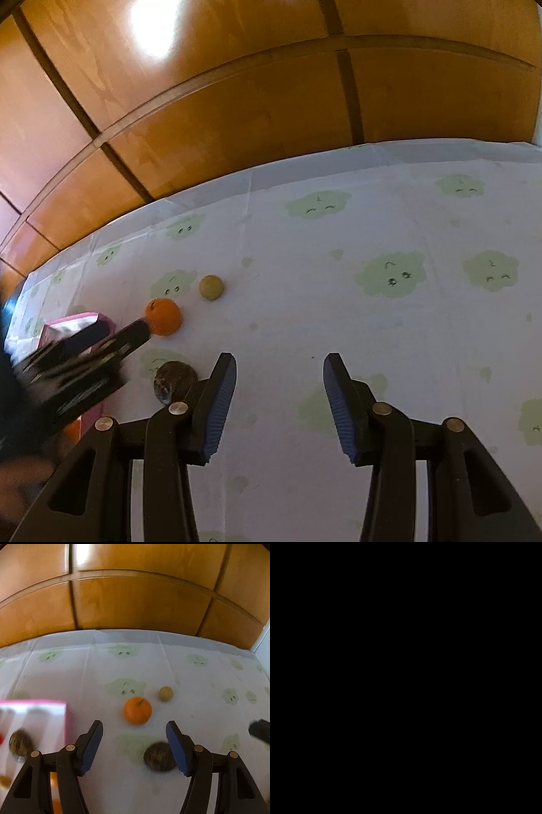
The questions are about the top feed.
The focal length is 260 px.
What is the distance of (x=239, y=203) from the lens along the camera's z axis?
325 mm

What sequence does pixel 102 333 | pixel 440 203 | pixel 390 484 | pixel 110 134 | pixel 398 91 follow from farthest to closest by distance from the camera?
pixel 110 134
pixel 398 91
pixel 440 203
pixel 102 333
pixel 390 484

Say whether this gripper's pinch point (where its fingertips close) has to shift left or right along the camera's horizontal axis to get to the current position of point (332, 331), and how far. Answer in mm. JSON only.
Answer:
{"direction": "right", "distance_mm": 44}

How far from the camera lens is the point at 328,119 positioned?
0.316m

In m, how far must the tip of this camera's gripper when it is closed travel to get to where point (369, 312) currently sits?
0.104

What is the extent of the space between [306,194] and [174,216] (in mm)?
196

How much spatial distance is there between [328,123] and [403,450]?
1.250 feet

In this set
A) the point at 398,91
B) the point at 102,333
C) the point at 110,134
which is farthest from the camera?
the point at 110,134

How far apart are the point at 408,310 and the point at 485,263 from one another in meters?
0.100

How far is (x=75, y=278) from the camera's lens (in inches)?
15.36

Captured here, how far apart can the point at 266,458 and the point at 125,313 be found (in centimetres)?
24.3

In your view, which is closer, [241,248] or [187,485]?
[187,485]

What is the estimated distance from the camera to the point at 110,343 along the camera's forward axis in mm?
153

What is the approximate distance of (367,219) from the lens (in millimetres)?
250

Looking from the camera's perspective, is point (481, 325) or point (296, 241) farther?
point (296, 241)

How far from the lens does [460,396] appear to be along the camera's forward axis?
13.4 centimetres

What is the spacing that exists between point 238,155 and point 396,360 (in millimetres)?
353

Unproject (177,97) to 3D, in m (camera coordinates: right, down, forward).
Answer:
(-0.133, -0.247, 0.285)

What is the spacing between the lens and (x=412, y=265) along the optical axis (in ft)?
0.677

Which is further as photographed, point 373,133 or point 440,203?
point 373,133

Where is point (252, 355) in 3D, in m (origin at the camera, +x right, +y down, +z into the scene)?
(-0.016, 0.072, 0.209)

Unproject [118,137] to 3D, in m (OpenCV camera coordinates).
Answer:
(-0.249, -0.223, 0.323)

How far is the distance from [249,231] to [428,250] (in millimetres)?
192

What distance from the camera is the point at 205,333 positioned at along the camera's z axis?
236 mm

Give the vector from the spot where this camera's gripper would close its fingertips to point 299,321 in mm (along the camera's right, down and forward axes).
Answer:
(19, -4, 87)

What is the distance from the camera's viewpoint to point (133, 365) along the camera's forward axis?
241 millimetres

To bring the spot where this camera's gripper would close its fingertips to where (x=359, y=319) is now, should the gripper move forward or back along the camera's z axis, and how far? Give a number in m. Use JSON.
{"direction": "forward", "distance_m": 0.071}
